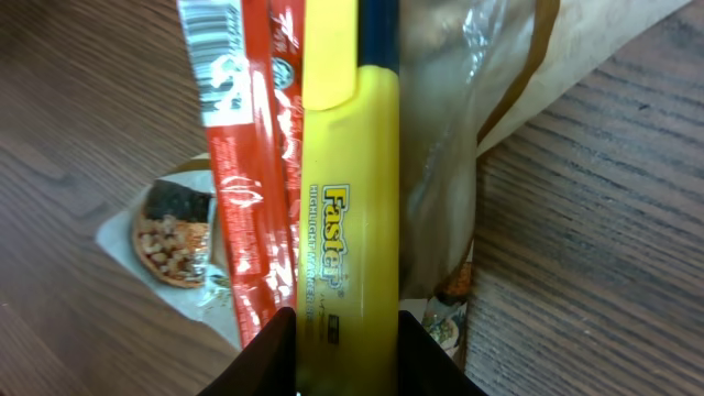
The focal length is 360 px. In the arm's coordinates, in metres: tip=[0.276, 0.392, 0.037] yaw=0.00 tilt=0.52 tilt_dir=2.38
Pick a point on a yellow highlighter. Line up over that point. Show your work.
Yellow highlighter: at (348, 263)
Where the gripper would land: (348, 327)
Error right in the picture ≈ 0.007 m
Error up in the picture ≈ 0.021 m
Picture right, in the arm's axes = (cos(yaw), sin(yaw)) = (cos(0.00), sin(0.00)) = (1.000, 0.000)
Picture up, in the arm's axes = (-sin(yaw), cos(yaw)) = (0.000, 1.000)
Move = error right × picture right + error up × picture up = 0.007 × (1.000, 0.000) + 0.021 × (0.000, 1.000) = (0.007, 0.021) m
New position = tip + move = (0.276, 0.392) + (0.007, 0.021) = (0.283, 0.413) m
Distance to move = √(0.007² + 0.021²) = 0.022 m
Lined up already (within 0.02 m)? 0.022 ≥ 0.02, so no
